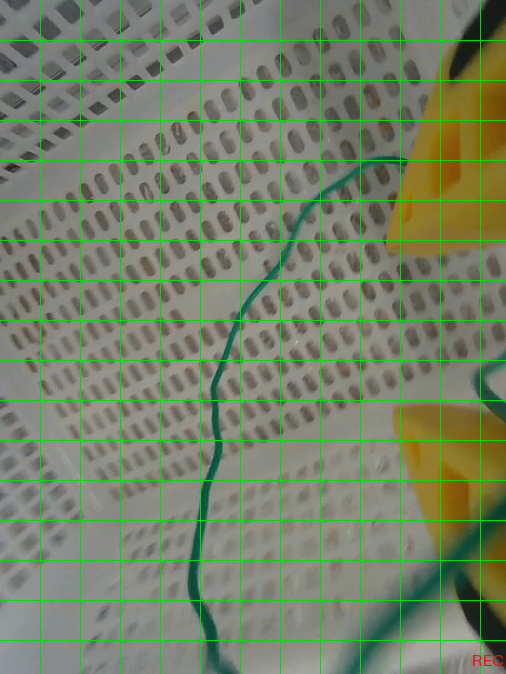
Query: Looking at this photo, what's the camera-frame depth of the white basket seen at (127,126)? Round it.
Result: Approximately 19 cm.
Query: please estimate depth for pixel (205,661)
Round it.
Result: 16 cm.
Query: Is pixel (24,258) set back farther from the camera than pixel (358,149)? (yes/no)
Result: Yes
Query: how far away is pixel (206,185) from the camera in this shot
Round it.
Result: Around 20 cm.
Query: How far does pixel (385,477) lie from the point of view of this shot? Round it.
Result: About 19 cm from the camera.
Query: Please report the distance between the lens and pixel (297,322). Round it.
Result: About 21 cm.
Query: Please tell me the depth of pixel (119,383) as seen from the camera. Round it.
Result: Approximately 23 cm.
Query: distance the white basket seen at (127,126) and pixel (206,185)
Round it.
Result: roughly 5 cm
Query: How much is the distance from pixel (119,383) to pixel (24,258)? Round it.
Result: Around 9 cm.
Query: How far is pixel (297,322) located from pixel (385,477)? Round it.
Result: ~9 cm
